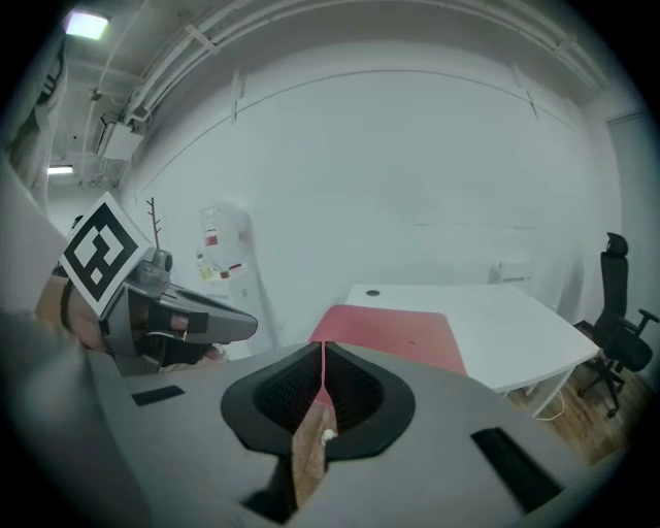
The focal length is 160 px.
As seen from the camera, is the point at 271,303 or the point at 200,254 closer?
the point at 200,254

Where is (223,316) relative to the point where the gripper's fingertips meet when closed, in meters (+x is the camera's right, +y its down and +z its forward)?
(-0.096, -0.002, 0.024)

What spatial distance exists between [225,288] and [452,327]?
43.76 inches

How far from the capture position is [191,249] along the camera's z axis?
46.54 inches

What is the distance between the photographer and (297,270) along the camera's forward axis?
1.009m

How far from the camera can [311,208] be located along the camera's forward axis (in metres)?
0.891

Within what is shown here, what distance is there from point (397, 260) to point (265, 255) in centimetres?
85.4

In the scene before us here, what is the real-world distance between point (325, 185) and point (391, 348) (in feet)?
2.780

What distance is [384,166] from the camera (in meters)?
0.749

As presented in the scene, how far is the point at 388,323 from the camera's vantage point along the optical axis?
464mm

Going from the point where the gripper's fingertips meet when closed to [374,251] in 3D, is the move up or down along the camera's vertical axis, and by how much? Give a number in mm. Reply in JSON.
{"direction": "up", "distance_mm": 127}

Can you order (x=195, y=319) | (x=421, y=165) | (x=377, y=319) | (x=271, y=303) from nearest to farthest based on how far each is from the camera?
1. (x=195, y=319)
2. (x=377, y=319)
3. (x=421, y=165)
4. (x=271, y=303)

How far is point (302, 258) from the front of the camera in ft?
3.214

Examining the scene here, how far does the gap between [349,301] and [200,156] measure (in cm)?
167.3

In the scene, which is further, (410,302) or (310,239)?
(310,239)

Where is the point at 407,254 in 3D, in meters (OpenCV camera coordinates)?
(0.446, -0.056, 0.830)

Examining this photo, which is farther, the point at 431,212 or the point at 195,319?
the point at 431,212

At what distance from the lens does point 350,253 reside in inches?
35.66

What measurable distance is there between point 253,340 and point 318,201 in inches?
42.36

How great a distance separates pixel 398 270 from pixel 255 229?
3.173 feet

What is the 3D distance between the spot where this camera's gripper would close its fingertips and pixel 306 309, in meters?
1.010

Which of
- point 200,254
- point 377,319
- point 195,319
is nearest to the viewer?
point 195,319

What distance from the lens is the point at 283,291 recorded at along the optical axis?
42.28 inches

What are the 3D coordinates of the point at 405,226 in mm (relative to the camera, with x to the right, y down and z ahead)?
(423, -209, 800)

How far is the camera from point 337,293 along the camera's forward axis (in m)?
0.982

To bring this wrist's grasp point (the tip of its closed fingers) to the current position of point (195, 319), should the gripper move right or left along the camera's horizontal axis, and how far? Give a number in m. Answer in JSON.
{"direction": "left", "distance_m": 0.109}

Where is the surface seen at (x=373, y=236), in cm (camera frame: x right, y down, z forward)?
(25.1, -15.5, 85.3)
